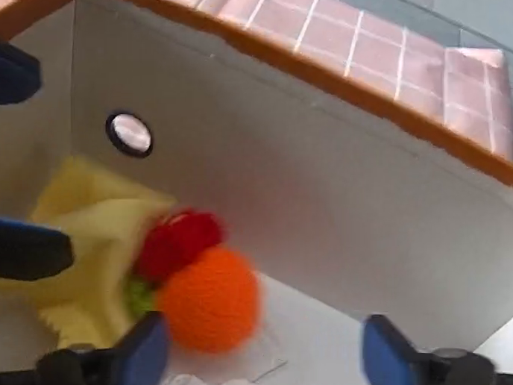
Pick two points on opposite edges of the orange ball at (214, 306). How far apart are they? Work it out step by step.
Physical size ~ 3.6 cm
Edges: (186, 266), (241, 343)
Size in the image = sqrt((241 - 186)**2 + (343 - 266)**2) = 95 px
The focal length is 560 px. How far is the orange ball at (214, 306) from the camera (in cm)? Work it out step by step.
Depth = focal length * physical size / size in the image = 560 * 3.6 / 95 = 21.2 cm
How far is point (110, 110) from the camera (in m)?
0.222
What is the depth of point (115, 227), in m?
0.195
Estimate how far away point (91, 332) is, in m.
0.195
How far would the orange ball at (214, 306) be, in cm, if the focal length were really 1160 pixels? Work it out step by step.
Depth = focal length * physical size / size in the image = 1160 * 3.6 / 95 = 44.0 cm
